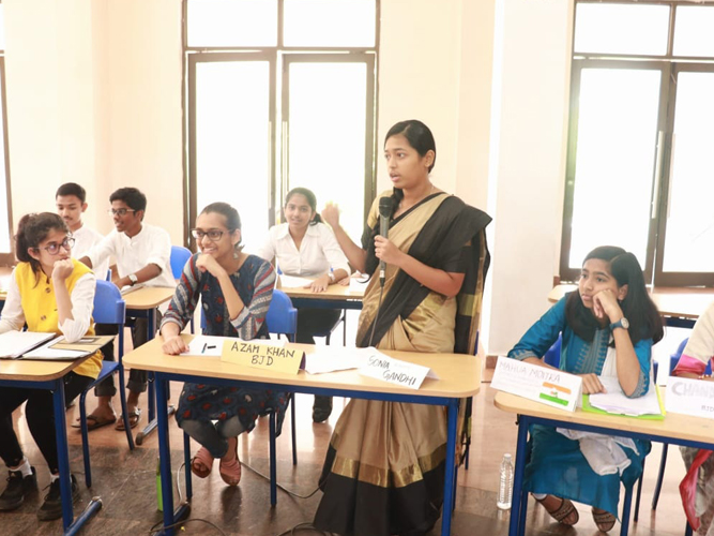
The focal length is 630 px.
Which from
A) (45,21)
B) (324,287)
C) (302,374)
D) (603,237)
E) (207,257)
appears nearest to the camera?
(302,374)

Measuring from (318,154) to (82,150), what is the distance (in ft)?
7.09

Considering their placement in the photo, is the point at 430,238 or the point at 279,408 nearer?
the point at 430,238

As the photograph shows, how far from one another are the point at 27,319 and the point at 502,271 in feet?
9.16

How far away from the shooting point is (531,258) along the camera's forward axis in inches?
161

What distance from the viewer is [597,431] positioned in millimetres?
1752

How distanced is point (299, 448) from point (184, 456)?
23.5 inches

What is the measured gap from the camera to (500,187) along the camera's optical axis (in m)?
3.98

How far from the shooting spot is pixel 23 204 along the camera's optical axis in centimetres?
546

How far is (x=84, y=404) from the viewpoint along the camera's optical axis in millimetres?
2482

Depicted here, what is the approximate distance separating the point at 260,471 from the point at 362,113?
160 inches

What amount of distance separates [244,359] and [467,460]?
1.32 metres

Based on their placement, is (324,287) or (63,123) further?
(63,123)

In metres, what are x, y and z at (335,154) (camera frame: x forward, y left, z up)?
(6.06, 0.21, 1.09)

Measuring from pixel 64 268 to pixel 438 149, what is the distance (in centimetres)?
406

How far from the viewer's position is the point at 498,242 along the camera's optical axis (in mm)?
4071

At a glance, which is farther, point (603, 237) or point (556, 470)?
point (603, 237)

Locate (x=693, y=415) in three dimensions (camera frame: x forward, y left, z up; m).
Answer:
(1.79, -0.95, -0.41)

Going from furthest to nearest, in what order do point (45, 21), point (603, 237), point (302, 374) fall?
point (603, 237) > point (45, 21) > point (302, 374)

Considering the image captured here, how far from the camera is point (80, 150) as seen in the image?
18.4ft

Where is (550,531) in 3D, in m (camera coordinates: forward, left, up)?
(2.32, -0.71, -0.96)

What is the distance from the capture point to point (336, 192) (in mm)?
6126

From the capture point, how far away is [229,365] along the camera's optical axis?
6.57ft
